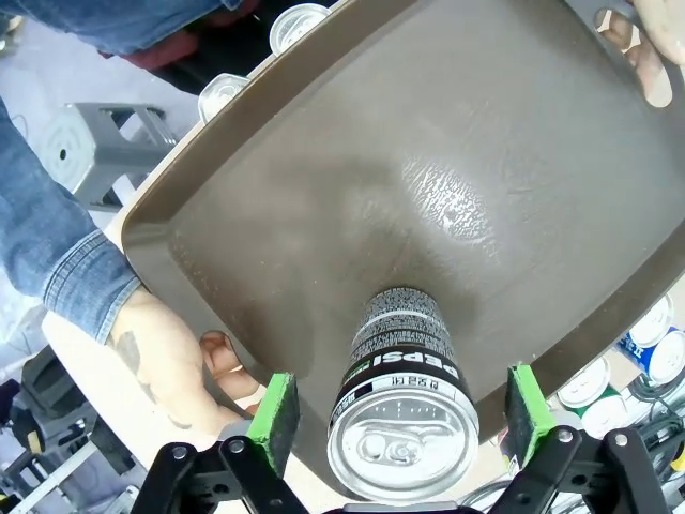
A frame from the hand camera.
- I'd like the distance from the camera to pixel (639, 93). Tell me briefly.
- Pixel (639, 93) is at a depth of 197 mm.
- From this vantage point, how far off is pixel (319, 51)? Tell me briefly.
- Measured from the camera, pixel (319, 51) is 209 mm away.
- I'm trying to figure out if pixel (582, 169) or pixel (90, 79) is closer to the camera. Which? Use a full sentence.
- Of pixel (582, 169) and pixel (90, 79), nearest the camera position is pixel (582, 169).
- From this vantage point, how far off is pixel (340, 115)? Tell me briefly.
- Pixel (340, 115) lies at roughly 231 mm from the camera.
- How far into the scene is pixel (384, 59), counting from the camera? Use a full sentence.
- From the viewpoint of this photo, pixel (384, 59) is 220 mm away.
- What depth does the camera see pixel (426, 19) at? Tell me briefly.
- The depth at pixel (426, 19) is 211 mm.
